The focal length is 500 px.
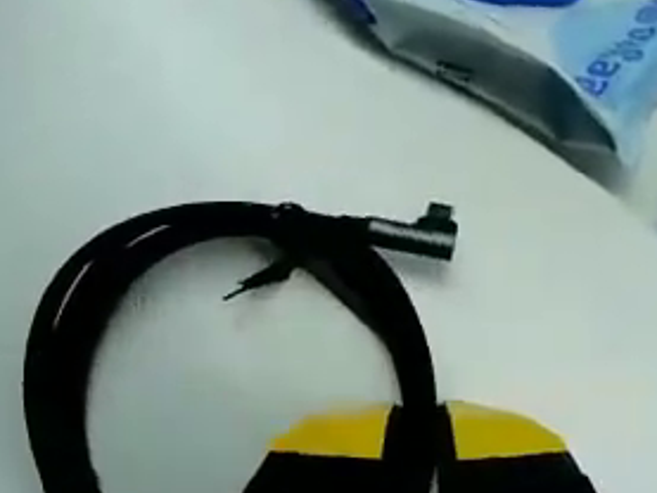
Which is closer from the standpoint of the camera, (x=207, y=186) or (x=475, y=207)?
(x=475, y=207)

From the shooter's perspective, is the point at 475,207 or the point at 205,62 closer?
the point at 475,207

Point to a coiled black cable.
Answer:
(186, 351)

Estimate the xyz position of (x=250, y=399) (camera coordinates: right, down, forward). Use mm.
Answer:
(-23, 43, 137)

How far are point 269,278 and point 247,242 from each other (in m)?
0.015

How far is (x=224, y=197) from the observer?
0.544ft

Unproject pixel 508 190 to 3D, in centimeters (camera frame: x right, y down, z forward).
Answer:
(5.6, -1.7, 14.8)

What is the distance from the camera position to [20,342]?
0.521 ft

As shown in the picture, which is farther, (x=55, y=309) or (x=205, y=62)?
(x=205, y=62)

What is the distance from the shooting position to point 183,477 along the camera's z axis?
13.1 centimetres

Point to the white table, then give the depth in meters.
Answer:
(84, 55), 0.215 meters

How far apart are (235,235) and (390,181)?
0.051 metres

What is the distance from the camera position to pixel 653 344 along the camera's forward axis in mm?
120

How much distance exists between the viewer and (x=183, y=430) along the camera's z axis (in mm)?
137

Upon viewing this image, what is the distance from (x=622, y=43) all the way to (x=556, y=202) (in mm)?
65

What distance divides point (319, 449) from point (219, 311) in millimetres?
68

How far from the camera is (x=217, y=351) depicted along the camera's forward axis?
0.144m

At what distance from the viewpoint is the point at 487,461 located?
0.280ft

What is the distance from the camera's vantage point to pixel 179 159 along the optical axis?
0.578 feet
